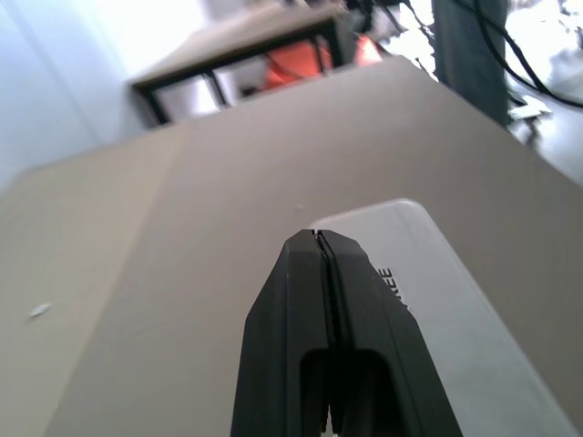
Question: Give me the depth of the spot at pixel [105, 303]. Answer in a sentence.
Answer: It's roughly 32.1 cm from the lens.

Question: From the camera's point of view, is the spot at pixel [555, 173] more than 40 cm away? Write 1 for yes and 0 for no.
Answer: 0

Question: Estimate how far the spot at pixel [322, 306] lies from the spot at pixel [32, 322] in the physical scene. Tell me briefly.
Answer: approx 37.4 cm

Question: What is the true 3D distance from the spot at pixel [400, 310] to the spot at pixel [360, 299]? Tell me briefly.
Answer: Just about 0.9 cm.

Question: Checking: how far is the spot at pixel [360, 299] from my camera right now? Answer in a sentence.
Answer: The camera is 6.7 cm from the spot at pixel [360, 299].

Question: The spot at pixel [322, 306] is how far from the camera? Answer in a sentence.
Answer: The spot at pixel [322, 306] sits about 6.5 cm away.

